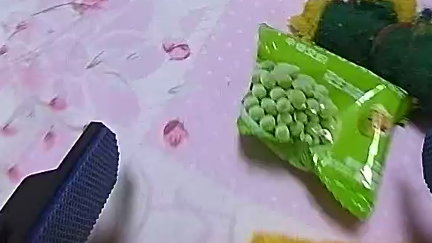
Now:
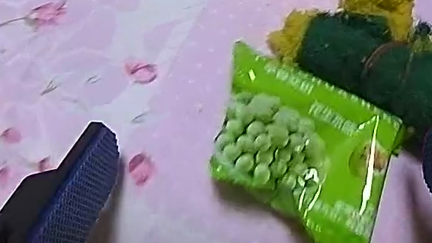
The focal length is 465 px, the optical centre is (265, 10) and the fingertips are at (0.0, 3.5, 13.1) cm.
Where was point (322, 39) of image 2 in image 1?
[336, 21]
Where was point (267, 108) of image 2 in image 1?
[287, 75]
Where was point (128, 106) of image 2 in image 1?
[163, 80]
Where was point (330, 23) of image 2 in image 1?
[343, 8]
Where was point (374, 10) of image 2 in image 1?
out of view
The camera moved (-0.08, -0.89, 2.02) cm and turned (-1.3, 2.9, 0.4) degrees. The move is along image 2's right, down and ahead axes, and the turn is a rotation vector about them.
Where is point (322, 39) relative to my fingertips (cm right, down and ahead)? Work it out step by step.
Match in image 1: (336, 21)
Lens distortion: small
With the camera's turn undone = (336, 21) rotated by (1.3, -2.9, -0.4) degrees = (312, 10)
Shift in y = 10 - 39 = -29 px
Pixels from centre = 10 - 10 = 0 px
Depth = (focal length * move down - pixels from centre * move ahead) / shift = (465 * (-0.89) - 0 * 2.02) / (-29) = (-413.85 - 0) / (-29) = -413.85 / (-29) = 14.3 cm
Right of the camera = (x - centre x) * depth / focal length = (322 - 265) * 14.3 / 465 = 1.8 cm
Down from the camera = (y - centre y) * depth / focal length = (39 - 10) * 14.3 / 465 = 0.9 cm
Offset = (right, down, depth) - fingertips = (1.8, 0.9, 14.3) - (0.0, 3.5, 13.1) = (1.8, -2.6, 1.2) cm
Between the fingers? no
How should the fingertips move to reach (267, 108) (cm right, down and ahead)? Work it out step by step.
Match in image 1: (287, 75)
Lens distortion: small
With the camera's turn undone = (287, 75) rotated by (1.3, -2.9, -0.4) degrees = (264, 64)
Shift in y = 64 - 108 = -44 px
Pixels from centre = 64 - 10 = 54 px
Depth = (focal length * move down - pixels from centre * move ahead) / shift = (465 * (-0.89) - 54 * 2.02) / (-44) = (-413.85 - 109.08) / (-44) = -522.93 / (-44) = 11.9 cm
Right of the camera = (x - centre x) * depth / focal length = (267 - 265) * 11.9 / 465 = 0.1 cm
Down from the camera = (y - centre y) * depth / focal length = (108 - 10) * 11.9 / 465 = 2.5 cm
Offset = (right, down, depth) - fingertips = (0.1, 2.5, 11.9) - (0.0, 3.5, 13.1) = (0.1, -1.0, -1.2) cm
Between the fingers? maybe
